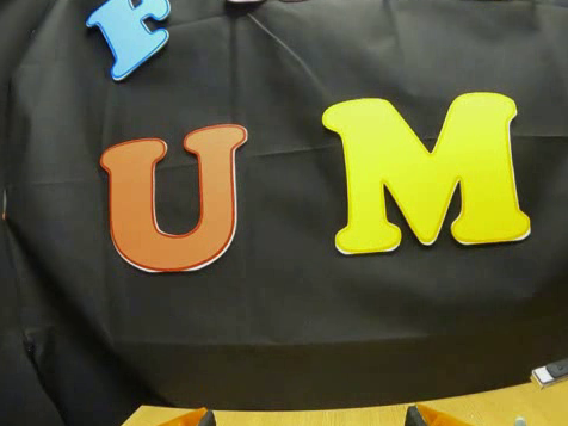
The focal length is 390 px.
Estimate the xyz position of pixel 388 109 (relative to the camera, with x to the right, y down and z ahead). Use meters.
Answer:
(0.168, -0.200, 0.597)

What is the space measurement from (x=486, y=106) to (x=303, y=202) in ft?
1.214

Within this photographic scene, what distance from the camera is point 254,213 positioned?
64.1 centimetres

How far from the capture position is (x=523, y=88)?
22.09 inches

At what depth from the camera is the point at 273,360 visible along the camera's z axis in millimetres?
636

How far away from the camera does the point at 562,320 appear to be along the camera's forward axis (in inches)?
21.48

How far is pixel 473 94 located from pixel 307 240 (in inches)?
16.07

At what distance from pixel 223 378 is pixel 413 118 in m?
0.637

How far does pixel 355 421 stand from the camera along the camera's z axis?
0.555m

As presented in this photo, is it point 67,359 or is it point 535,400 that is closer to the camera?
point 535,400

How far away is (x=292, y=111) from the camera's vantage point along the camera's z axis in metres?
0.638

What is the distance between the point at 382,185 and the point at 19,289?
0.809 meters

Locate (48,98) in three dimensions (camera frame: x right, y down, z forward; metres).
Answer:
(-0.531, -0.307, 0.707)

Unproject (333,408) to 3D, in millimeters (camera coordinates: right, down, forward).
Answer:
(87, 416, 625)

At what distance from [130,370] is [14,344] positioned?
0.285 meters

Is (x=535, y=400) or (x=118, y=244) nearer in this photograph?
(x=535, y=400)

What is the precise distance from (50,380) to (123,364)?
230mm

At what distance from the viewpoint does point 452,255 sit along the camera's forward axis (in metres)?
0.584

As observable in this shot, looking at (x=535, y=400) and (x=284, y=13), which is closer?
(x=535, y=400)

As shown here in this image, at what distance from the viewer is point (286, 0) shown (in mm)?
643

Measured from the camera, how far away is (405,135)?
1.943 feet
